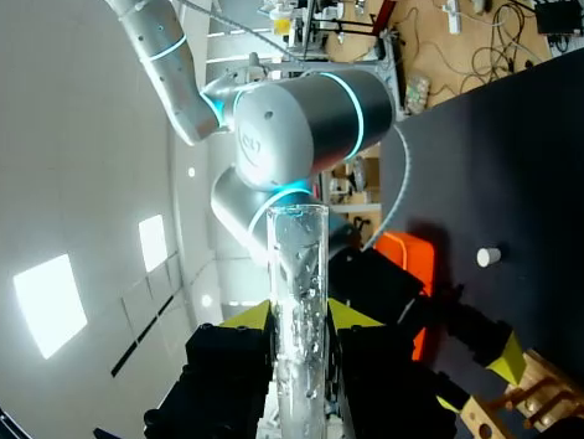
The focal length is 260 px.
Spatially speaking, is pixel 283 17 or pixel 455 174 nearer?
pixel 455 174

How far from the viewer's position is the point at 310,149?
218 millimetres

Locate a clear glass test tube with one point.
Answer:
(296, 267)

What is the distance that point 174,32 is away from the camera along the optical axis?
0.348m

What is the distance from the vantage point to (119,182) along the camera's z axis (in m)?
2.233

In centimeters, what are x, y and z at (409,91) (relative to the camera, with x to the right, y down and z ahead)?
(84.2, -90.8, 158.4)

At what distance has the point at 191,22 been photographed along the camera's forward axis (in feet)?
11.400

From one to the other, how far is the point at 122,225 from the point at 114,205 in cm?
23.3

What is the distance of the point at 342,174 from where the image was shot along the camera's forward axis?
3809 mm

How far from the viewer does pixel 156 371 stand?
2.459 metres

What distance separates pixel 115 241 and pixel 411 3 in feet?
10.786

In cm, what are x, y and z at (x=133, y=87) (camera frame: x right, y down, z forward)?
(-180.3, -145.1, 229.4)

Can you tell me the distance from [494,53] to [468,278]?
119.7cm

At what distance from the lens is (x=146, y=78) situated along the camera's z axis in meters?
2.583

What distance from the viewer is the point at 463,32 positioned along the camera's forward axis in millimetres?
931

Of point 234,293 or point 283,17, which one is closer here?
point 283,17

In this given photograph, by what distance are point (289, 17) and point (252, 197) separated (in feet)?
14.066

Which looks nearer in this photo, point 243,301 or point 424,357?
point 424,357
